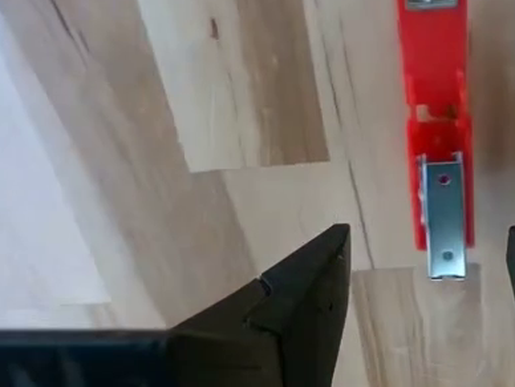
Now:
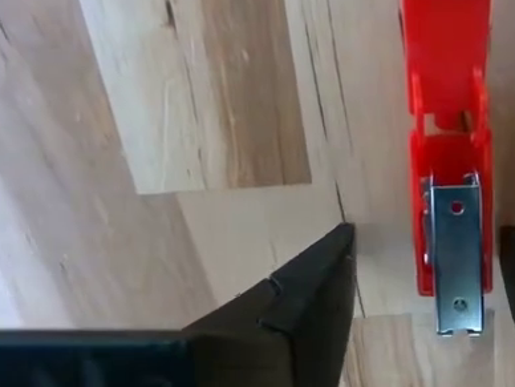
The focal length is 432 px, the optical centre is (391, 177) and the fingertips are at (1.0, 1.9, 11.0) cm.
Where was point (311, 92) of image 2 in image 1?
[327, 88]
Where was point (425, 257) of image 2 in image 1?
[421, 220]
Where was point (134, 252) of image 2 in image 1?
[188, 219]
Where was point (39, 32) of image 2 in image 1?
[112, 45]
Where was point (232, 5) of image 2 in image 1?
[264, 21]
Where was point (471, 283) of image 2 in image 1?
[456, 238]
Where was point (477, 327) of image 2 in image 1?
[461, 273]
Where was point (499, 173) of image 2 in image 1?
[481, 149]
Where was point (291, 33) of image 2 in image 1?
[311, 41]
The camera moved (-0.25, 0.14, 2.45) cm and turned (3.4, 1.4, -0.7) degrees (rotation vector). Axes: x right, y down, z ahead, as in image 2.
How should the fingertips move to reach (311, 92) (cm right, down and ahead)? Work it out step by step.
Match in image 1: (327, 88)
Lens distortion: small
Corrected for the turn = (327, 88) rotated by (-3.4, -1.4, 0.7) degrees = (318, 113)
Parallax in y = 113 − 92 = 21 px
Pixels from centre = 113 − 177 = -64 px
Depth = (focal length × move down − pixels from centre × move ahead) / parallax = (432 × 0.14 − (-64) × 2.45) / 21 = (60.48 − (-156.8)) / 21 = 217.28 / 21 = 10.3 cm
Right of the camera = (x − centre x) × depth / focal length = (311 − 391) × 10.3 / 432 = -1.9 cm
Down from the camera = (y − centre y) × depth / focal length = (92 − 177) × 10.3 / 432 = -2.0 cm
Offset = (right, down, depth) − fingertips = (-1.9, -2.0, 10.3) − (1.0, 1.9, 11.0) = (-2.9, -3.9, -0.7) cm
Would the fingertips close on that exact spot? no
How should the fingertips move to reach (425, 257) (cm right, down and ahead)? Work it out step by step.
Match in image 1: (421, 220)
Lens distortion: small
Corrected for the turn = (421, 220) rotated by (-3.4, -1.4, 0.7) degrees = (410, 246)
Parallax in x = 410 − 425 = -15 px
Pixels from centre = 410 − 391 = 19 px
Depth = (focal length × move right − pixels from centre × move ahead) / parallax = (432 × (-0.25) − 19 × 2.45) / (-15) = (-108 − 46.55) / (-15) = -154.55 / (-15) = 10.3 cm
Right of the camera = (x − centre x) × depth / focal length = (425 − 391) × 10.3 / 432 = 0.8 cm
Down from the camera = (y − centre y) × depth / focal length = (257 − 177) × 10.3 / 432 = 1.9 cm
Offset = (right, down, depth) − fingertips = (0.8, 1.9, 10.3) − (1.0, 1.9, 11.0) = (-0.2, 0.0, -0.7) cm
Would the fingertips close on that exact spot? yes
